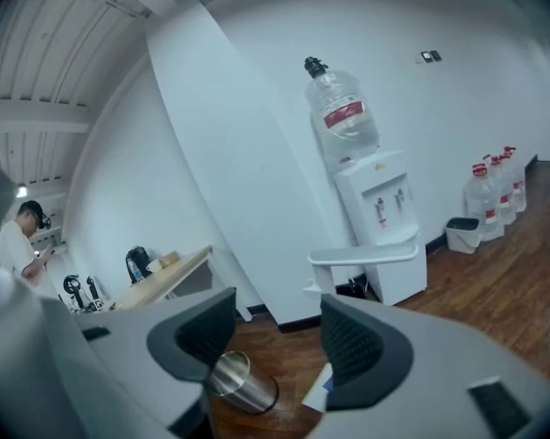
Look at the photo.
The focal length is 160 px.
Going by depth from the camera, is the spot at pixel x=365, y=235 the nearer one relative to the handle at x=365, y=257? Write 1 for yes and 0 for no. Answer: 0
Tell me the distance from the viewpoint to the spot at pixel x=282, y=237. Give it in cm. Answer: It's about 79.2 cm away.
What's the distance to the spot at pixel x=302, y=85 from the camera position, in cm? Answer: About 75.8 cm.
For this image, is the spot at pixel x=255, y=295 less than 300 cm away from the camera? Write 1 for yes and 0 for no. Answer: 1
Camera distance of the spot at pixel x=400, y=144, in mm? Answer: The depth is 746 mm.
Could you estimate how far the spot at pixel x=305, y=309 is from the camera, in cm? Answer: Estimated at 89.5 cm.
